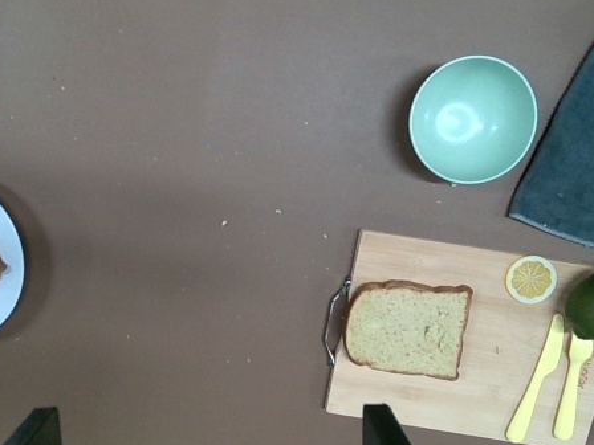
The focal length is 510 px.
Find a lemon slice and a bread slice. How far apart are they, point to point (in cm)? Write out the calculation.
Lemon slice: pixel (531, 277), depth ≈ 60.3 cm
Bread slice: pixel (407, 325), depth ≈ 60.3 cm
Gap across the image ≈ 15.7 cm
Depth gap = 60.3 − 60.3 = 0.0 cm
Total distance = √(gap across the image² + depth gap²) = √(15.7² + 0.0²) = 15.7 cm
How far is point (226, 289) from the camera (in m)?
0.635
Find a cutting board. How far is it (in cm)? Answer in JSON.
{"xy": [475, 404], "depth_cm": 63.5}
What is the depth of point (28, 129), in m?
0.614
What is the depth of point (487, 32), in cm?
57.2
